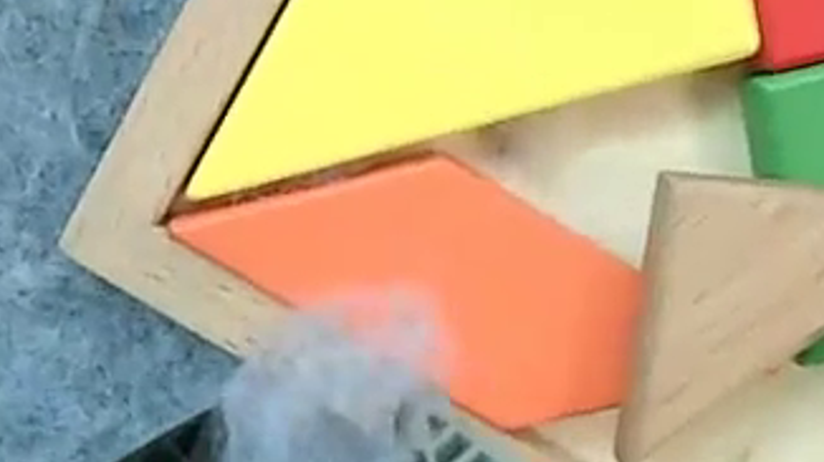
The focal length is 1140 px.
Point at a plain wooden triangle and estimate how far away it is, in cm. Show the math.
Position in the image: (757, 263)
Endpoints: (691, 175), (810, 341)
Size in pixels = sqrt((810 - 691)^2 + (341 - 175)^2) = 204 px
Real size ≈ 2.3 cm
Distance = focal length * real size / size in pixels = 1140 * 2.3 / 204 = 12.9 cm
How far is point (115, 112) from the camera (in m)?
0.143
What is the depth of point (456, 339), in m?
0.136
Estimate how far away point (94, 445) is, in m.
0.153
